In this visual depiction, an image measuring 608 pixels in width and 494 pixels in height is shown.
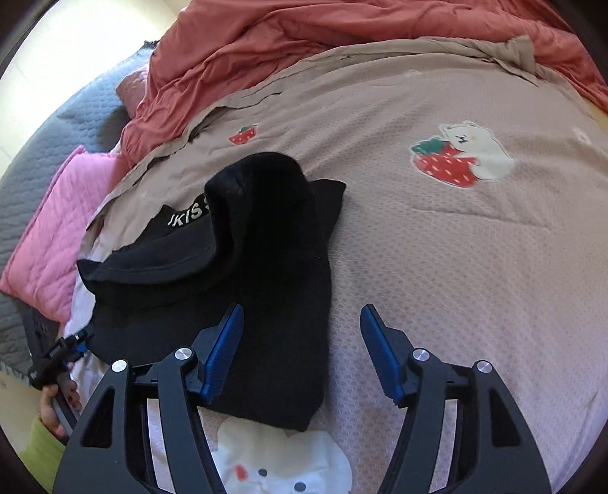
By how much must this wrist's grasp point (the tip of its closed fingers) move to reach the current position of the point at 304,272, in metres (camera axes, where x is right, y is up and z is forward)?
(0.000, 0.022, 0.028)

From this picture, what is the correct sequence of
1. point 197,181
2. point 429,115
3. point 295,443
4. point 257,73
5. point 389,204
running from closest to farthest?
point 295,443 < point 389,204 < point 429,115 < point 197,181 < point 257,73

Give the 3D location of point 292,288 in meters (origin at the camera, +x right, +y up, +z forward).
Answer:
(-0.006, -0.026, 0.154)

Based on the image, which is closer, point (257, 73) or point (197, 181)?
point (197, 181)

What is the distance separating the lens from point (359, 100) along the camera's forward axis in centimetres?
25.4

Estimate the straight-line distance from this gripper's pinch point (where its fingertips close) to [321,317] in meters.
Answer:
0.019

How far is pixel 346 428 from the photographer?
4.04 inches

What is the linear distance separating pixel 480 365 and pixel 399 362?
34 mm

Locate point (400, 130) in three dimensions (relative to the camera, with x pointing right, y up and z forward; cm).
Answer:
(9.9, 12.0, 19.8)

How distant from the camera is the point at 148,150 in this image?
49.3cm

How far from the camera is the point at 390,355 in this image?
77 mm

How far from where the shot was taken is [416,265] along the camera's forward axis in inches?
5.36

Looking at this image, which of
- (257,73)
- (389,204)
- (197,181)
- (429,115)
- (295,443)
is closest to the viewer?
(295,443)

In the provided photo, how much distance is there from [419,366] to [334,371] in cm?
7.0

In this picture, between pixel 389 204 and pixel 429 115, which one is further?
pixel 429 115

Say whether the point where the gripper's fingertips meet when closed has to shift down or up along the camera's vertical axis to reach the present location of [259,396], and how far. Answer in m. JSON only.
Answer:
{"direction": "down", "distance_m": 0.054}

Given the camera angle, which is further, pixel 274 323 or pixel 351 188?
pixel 351 188

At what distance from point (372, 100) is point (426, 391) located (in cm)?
30.6

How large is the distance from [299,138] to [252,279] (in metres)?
0.191

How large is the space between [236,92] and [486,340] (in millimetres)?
550

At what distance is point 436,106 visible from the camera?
19.3 centimetres

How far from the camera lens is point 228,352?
89 millimetres

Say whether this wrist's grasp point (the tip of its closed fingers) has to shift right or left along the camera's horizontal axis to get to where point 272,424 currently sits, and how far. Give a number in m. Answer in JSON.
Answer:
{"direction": "left", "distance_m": 0.019}

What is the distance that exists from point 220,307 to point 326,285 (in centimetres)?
7.7

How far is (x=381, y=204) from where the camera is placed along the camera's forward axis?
0.171m

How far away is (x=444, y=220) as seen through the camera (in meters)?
0.140

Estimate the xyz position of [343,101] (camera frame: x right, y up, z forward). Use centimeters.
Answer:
(5.6, 20.1, 26.6)
